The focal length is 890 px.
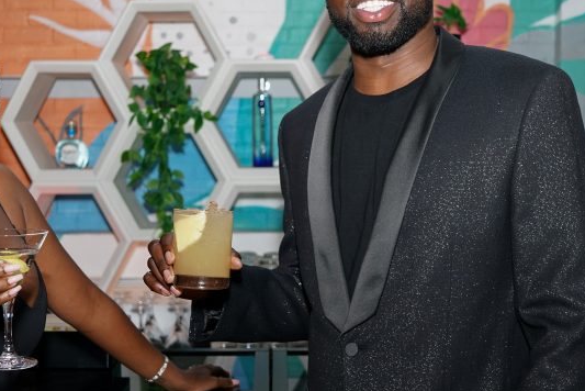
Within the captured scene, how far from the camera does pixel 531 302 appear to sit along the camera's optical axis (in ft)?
4.42

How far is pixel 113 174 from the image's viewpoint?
4304 mm

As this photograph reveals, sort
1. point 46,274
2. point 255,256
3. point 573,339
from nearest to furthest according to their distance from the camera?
point 573,339 → point 46,274 → point 255,256

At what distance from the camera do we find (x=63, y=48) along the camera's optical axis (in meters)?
4.69

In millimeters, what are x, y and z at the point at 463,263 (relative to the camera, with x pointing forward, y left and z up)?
(1385, -266, -105)

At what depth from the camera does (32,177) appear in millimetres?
4277

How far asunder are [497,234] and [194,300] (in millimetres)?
598

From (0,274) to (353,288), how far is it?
22.0 inches

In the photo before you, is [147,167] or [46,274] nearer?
[46,274]

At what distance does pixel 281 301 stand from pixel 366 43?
534 mm

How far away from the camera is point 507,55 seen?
148cm

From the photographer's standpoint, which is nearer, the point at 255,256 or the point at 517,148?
the point at 517,148

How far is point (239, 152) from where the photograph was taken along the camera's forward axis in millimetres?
4725

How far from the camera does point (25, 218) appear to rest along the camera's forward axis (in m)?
1.98

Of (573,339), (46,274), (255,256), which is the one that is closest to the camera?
(573,339)

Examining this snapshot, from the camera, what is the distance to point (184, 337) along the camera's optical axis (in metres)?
3.74

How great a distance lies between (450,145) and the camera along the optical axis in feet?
4.66

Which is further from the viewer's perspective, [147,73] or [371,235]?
[147,73]

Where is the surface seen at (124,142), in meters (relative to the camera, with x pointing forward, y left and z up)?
(4.29, 0.82, 0.26)

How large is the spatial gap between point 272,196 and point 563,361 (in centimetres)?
329

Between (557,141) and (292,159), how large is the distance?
51 centimetres

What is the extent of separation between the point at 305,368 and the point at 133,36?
2.80 m

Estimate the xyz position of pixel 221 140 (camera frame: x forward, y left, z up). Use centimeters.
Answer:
(434, 35, 27)
